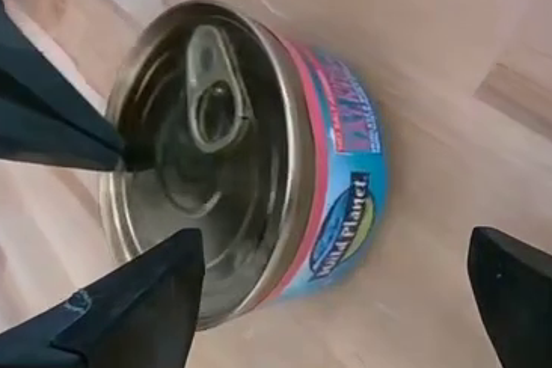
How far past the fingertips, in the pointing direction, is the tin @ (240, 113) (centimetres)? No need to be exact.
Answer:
Approx. 3 cm.
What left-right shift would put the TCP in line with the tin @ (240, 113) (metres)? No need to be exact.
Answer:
0.03 m to the left.
